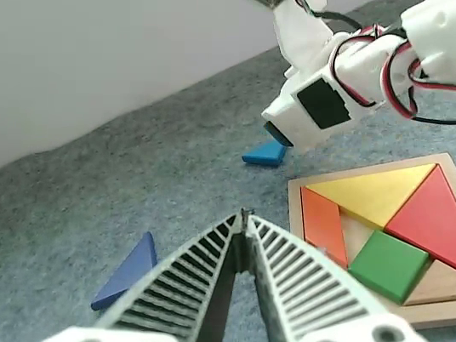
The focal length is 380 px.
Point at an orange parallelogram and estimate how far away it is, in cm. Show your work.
Location: (322, 225)
Opposite edges: (304, 230), (340, 224)
Apparent span = √((340 − 304)² + (230 − 224)²) = 36 px
Actual span ≈ 2.5 cm
Distance from the camera = focal length × actual span ÷ apparent span = 380 × 2.5 ÷ 36 = 26.4 cm
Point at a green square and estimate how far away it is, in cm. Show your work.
Location: (387, 266)
Opposite edges: (373, 290), (404, 242)
Apparent span = √((404 − 373)² + (290 − 242)²) = 57 px
Actual span ≈ 3.6 cm
Distance from the camera = focal length × actual span ÷ apparent span = 380 × 3.6 ÷ 57 = 24.0 cm
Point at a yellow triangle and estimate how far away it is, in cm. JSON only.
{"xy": [377, 195], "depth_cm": 26.9}
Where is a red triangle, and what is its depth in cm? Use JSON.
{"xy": [436, 225], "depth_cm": 24.0}
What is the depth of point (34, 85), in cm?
41.3
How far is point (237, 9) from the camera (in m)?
0.459
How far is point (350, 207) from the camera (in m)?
0.268
